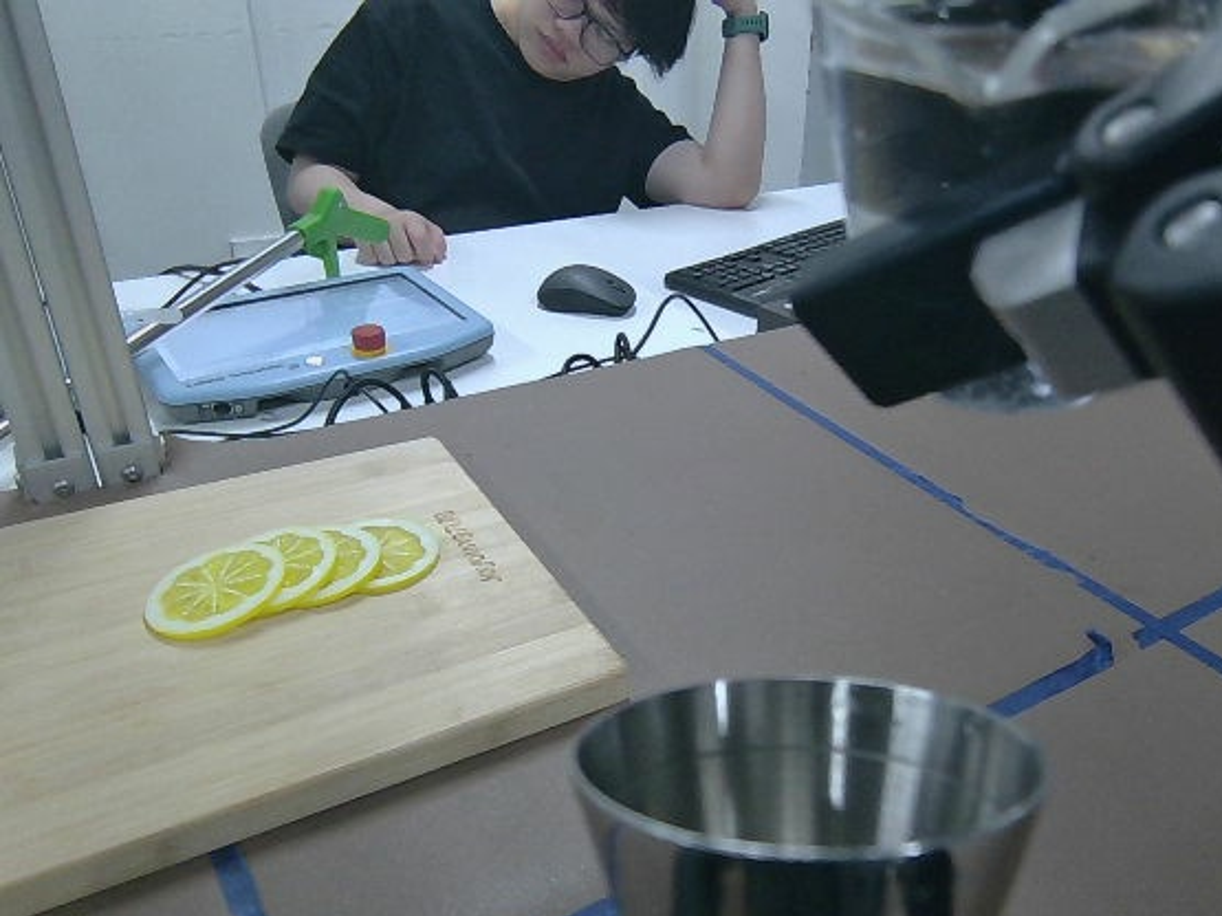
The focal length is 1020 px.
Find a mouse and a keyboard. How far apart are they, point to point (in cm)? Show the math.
Mouse: pixel (580, 287), depth ≈ 108.7 cm
Keyboard: pixel (751, 280), depth ≈ 115.3 cm
Difference across the image ≈ 18.7 cm
Depth difference = 115.3 − 108.7 = 6.6 cm
Straight-line distance = √(difference across the image² + depth difference²) = √(18.7² + 6.6²) = 19.8 cm
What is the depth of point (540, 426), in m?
0.638
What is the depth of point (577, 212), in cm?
150.7
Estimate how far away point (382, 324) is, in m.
0.964
